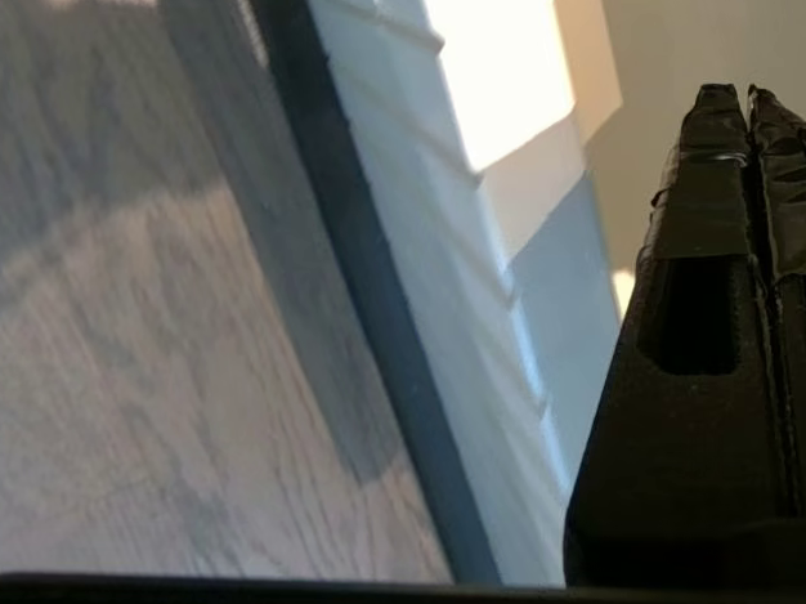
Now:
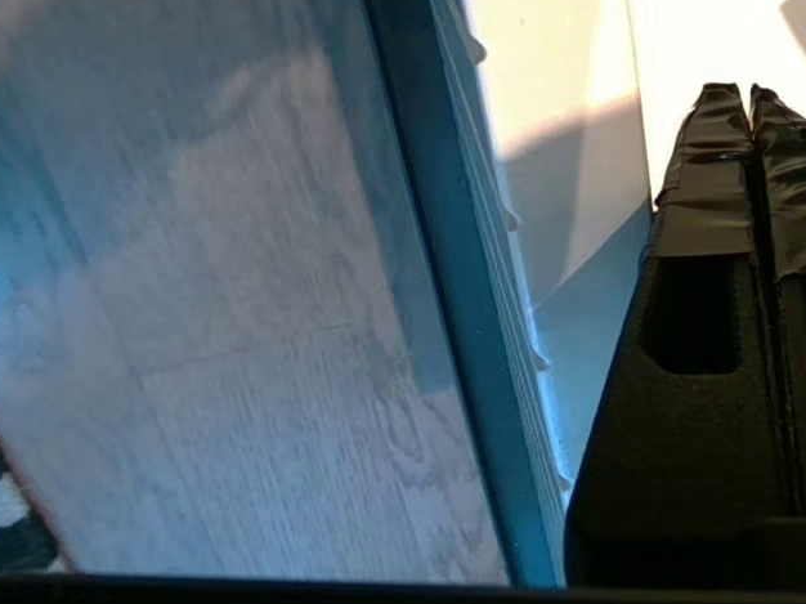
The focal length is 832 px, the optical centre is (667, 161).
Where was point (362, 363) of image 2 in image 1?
[172, 517]
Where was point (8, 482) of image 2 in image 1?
out of view
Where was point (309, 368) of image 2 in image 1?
[110, 535]
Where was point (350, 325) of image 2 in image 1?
[153, 478]
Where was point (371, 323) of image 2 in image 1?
[176, 472]
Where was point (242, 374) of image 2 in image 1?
[29, 557]
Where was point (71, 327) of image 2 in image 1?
out of view
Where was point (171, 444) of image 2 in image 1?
out of view
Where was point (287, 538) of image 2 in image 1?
out of view
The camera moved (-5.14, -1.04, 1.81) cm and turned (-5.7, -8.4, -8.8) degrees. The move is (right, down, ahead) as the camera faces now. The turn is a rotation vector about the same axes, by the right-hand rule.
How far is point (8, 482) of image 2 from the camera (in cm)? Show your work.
Match in image 1: out of view, so can't triangulate
Estimated depth ~ 50.0 cm
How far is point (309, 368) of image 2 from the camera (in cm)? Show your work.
Match in image 1: (110, 535)
Lens distortion: too large to triangulate
Estimated depth ~ 54.0 cm
